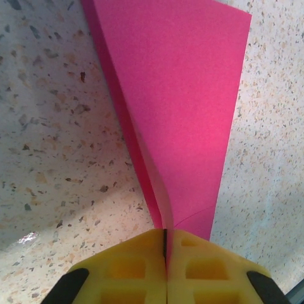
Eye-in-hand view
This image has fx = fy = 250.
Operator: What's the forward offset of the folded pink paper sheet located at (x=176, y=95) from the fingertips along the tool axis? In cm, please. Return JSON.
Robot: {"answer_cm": 5.4}
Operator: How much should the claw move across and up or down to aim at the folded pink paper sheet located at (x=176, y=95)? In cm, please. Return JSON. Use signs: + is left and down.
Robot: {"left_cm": -0.4, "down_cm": -4.2}
